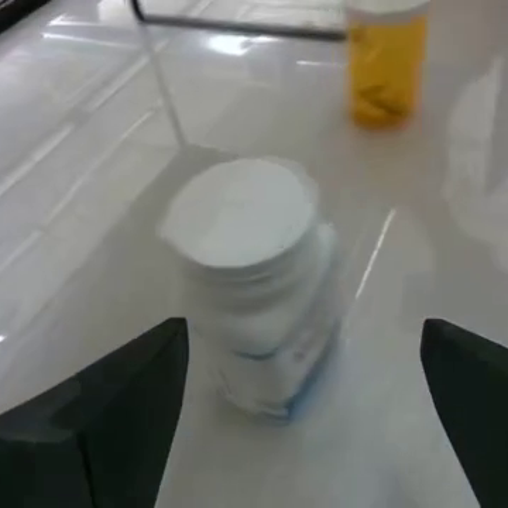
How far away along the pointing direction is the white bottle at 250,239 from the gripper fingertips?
Around 0.6 in.
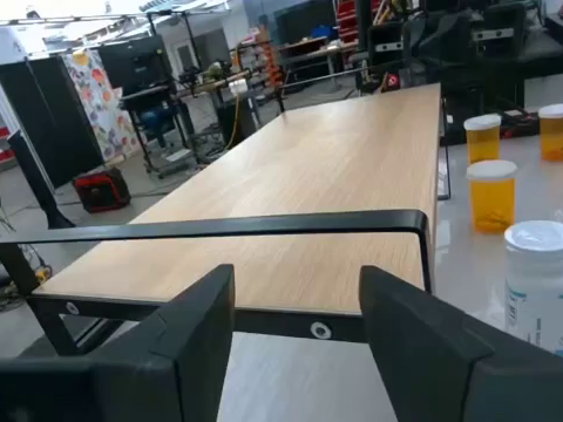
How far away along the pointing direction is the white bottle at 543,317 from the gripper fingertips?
Around 4.6 in.
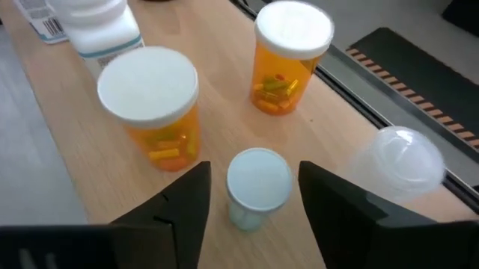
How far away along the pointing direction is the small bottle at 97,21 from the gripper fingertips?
Around 1.8 in.
